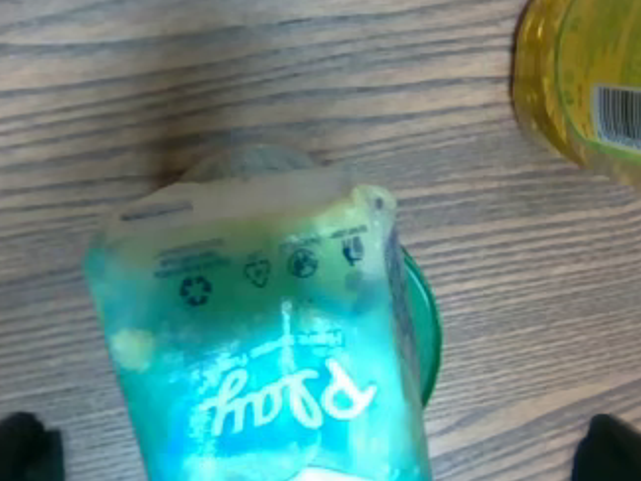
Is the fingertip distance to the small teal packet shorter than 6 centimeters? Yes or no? Yes
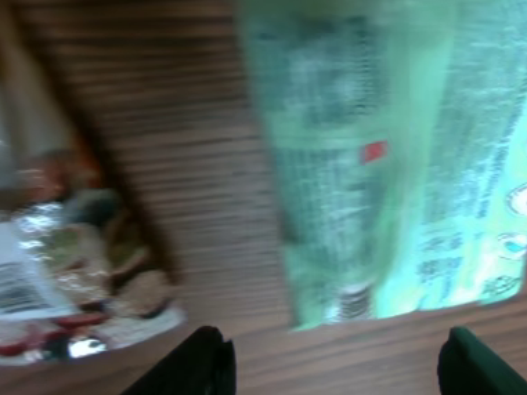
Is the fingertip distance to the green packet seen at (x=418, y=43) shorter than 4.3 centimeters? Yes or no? No
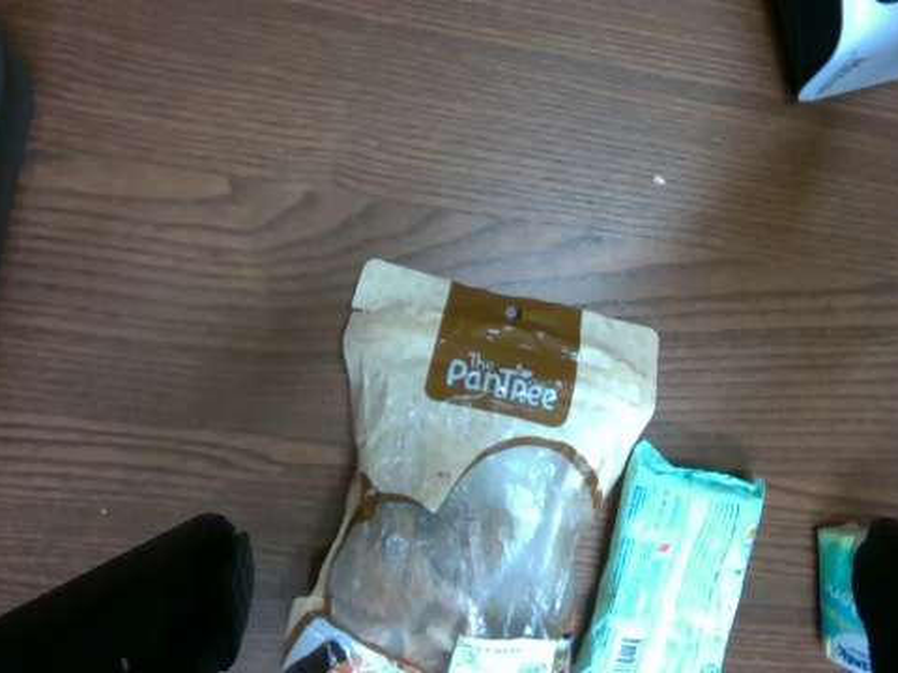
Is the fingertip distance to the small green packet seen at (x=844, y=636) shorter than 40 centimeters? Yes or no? Yes
